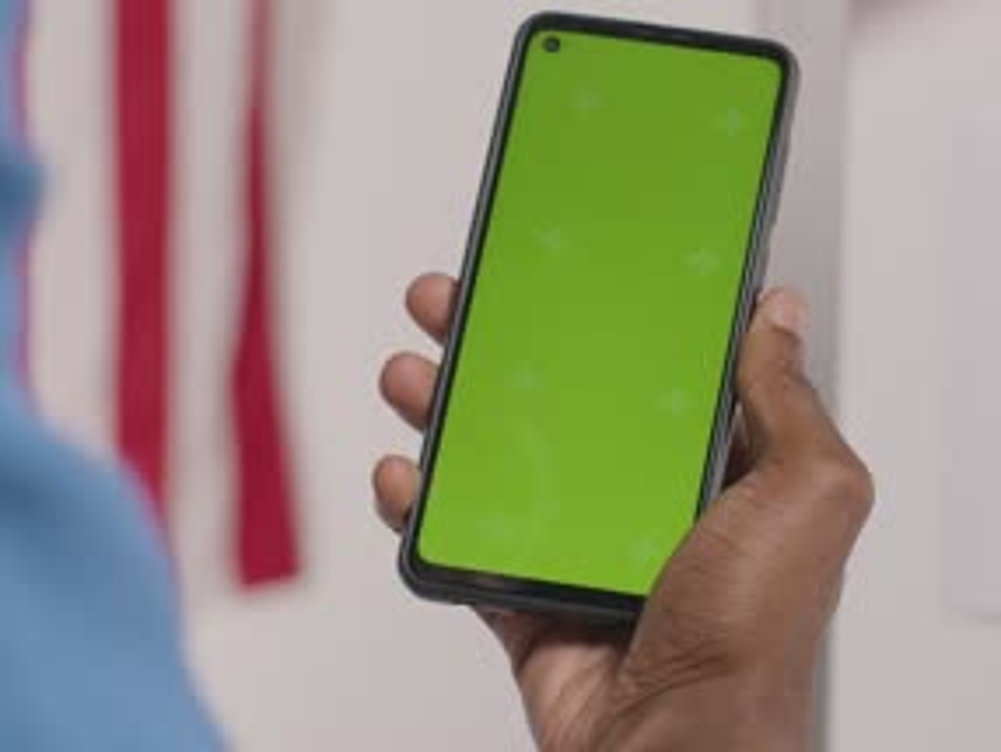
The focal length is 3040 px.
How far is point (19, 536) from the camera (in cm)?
44.7
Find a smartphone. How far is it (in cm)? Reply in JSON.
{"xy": [596, 316], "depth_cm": 80.7}
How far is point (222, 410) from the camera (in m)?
0.944
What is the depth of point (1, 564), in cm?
44.6
